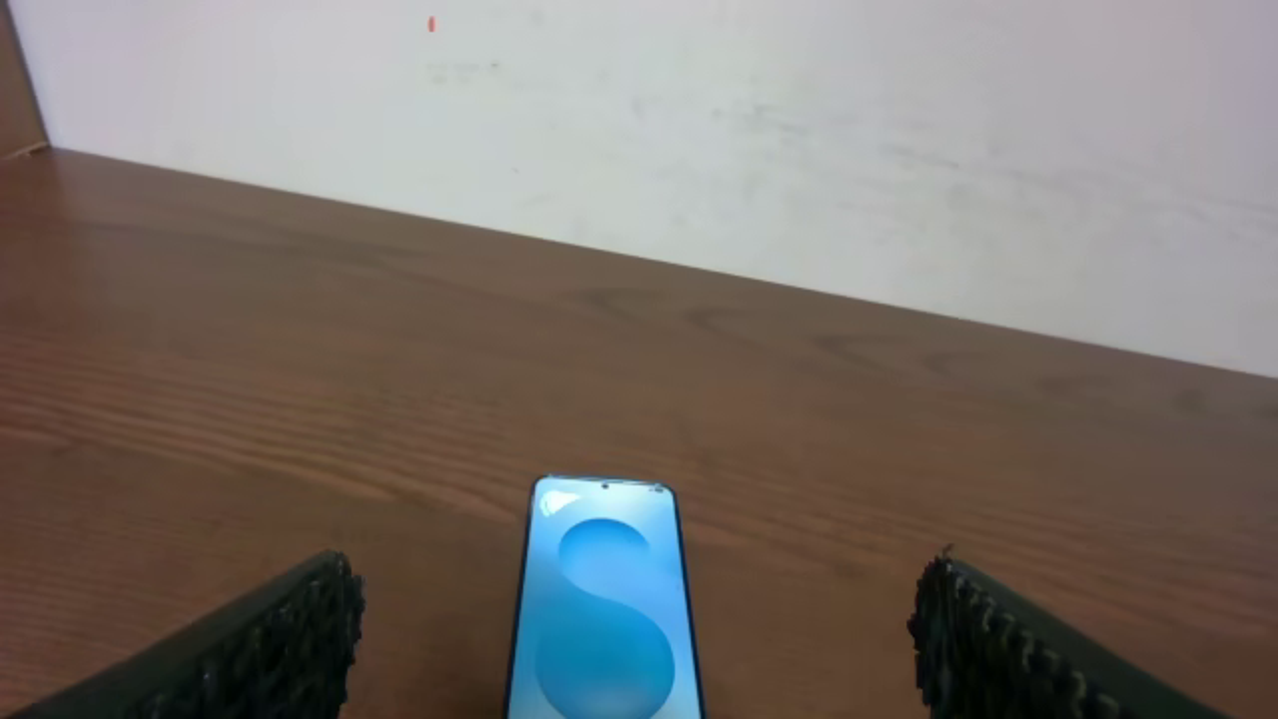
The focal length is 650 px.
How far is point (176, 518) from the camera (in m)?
0.291
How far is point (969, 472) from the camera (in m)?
0.426
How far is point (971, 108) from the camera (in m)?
0.541
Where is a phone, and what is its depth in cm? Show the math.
Location: (606, 640)
Edges: (520, 597), (687, 597)
Size in pixels = 687 - 520 = 167 px
Physical size: about 7.4 cm
Distance from the camera = focal length * physical size / size in pixels = 650 * 7.4 / 167 = 28.8 cm
